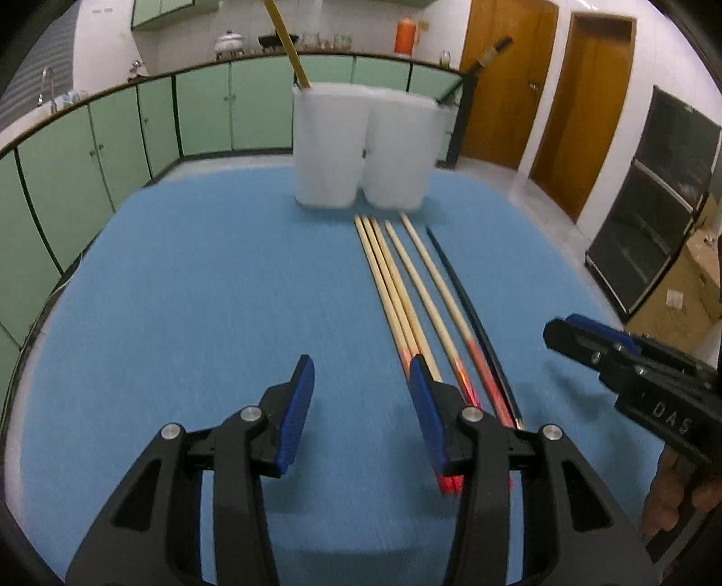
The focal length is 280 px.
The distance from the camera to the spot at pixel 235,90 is 134 cm.
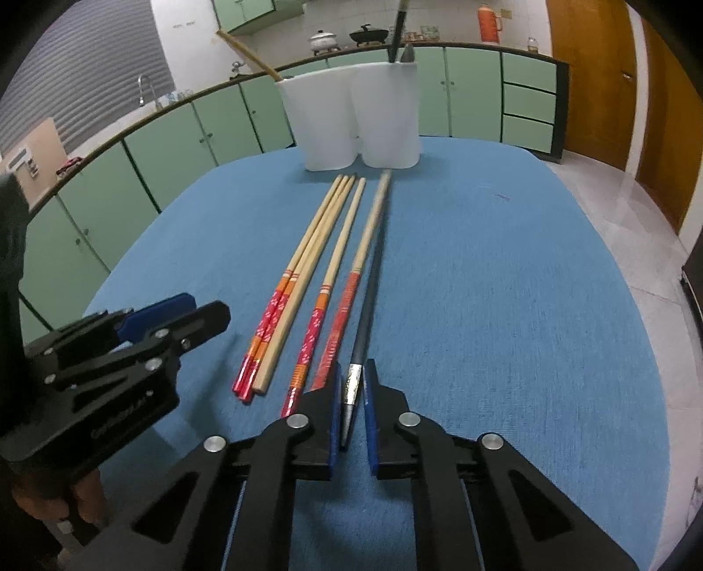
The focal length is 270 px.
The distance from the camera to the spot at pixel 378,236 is 19 cm.
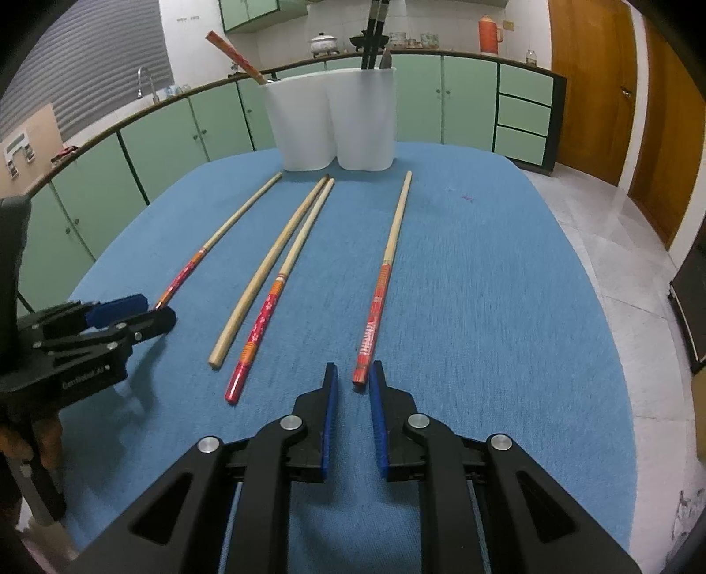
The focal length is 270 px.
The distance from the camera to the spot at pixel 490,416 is 10 cm.
